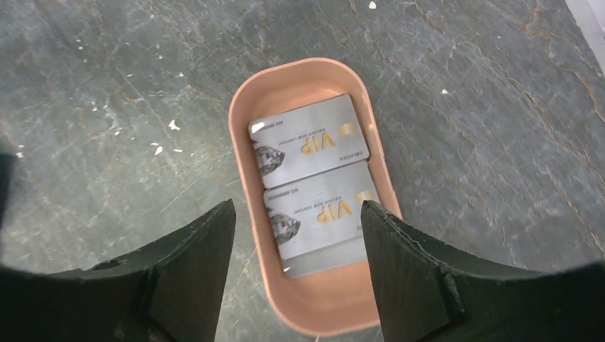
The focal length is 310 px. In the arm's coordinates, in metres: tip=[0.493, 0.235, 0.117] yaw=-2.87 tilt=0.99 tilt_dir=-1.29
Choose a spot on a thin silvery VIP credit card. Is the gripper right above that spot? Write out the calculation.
Thin silvery VIP credit card: at (314, 206)
Going straight down, the gripper lands at: (301, 206)
Offset right in the picture ≈ 0.010 m
Offset up in the picture ≈ 0.000 m
Picture right, in the arm's axes = (cos(yaw), sin(yaw)) = (cos(-2.87), sin(-2.87)) = (-0.963, -0.268)
Picture up, in the arm's axes = (-sin(yaw), cos(yaw)) = (0.268, -0.963)
Move = offset right × picture right + offset up × picture up = 0.010 × (-0.963, -0.268) + 0.000 × (0.268, -0.963) = (-0.010, -0.003) m
New position = tip + move = (0.493, 0.235) + (-0.010, -0.003) = (0.483, 0.232) m
Distance to move = √((-0.010)² + (-0.003)²) = 0.010 m
Lined up (within 0.02 m)? 0.010 < 0.02, so yes
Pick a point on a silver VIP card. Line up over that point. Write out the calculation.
Silver VIP card: at (307, 139)
Going straight down, the gripper lands at: (301, 206)
Offset right in the picture ≈ 0.006 m
Offset up in the picture ≈ 0.053 m
Picture right, in the arm's axes = (cos(yaw), sin(yaw)) = (cos(-2.87), sin(-2.87)) = (-0.963, -0.268)
Picture up, in the arm's axes = (-sin(yaw), cos(yaw)) = (0.268, -0.963)
Move = offset right × picture right + offset up × picture up = 0.006 × (-0.963, -0.268) + 0.053 × (0.268, -0.963) = (0.008, -0.053) m
New position = tip + move = (0.493, 0.235) + (0.008, -0.053) = (0.501, 0.182) m
Distance to move = √(0.008² + (-0.053)²) = 0.054 m
Lined up to begin with (within 0.02 m)? 0.054 ≥ 0.02, so no
